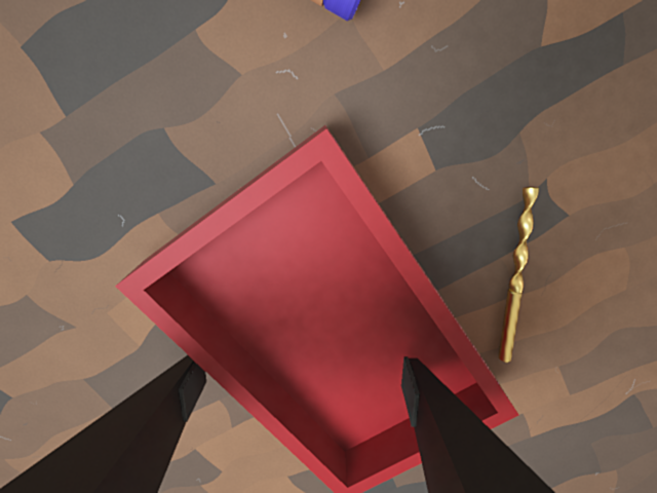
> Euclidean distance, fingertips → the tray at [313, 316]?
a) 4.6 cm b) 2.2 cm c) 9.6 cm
b
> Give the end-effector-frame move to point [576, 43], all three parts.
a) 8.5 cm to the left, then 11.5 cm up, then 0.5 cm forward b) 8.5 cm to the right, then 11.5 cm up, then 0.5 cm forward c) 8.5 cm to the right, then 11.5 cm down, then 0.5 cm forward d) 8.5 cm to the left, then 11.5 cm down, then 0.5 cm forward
b
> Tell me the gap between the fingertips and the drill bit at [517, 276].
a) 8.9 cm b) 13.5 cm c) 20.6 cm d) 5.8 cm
a
